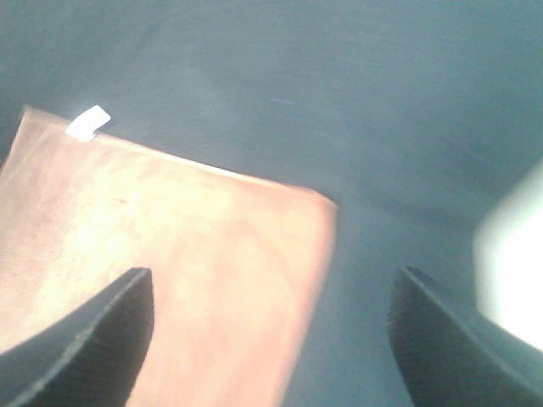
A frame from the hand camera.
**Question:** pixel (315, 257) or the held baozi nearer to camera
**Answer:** I can't spot any held baozi.

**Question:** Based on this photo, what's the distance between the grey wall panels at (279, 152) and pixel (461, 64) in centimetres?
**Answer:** This photo doesn't show any grey wall panels.

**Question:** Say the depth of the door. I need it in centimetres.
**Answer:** No door in view, so I can't say.

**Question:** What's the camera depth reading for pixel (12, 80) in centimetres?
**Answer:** 44.4 centimetres

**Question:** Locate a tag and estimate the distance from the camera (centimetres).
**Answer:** (88, 122), 42.0 centimetres

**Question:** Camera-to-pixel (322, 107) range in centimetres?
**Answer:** 40.9 centimetres

